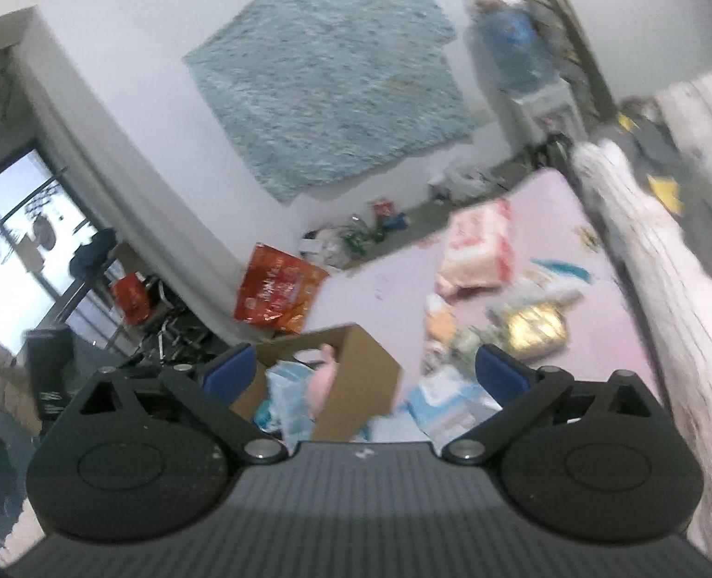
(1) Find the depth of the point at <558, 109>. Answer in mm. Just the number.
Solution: 1122
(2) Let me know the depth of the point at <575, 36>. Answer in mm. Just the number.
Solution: 956
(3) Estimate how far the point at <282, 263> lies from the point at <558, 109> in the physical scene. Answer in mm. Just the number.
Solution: 1638
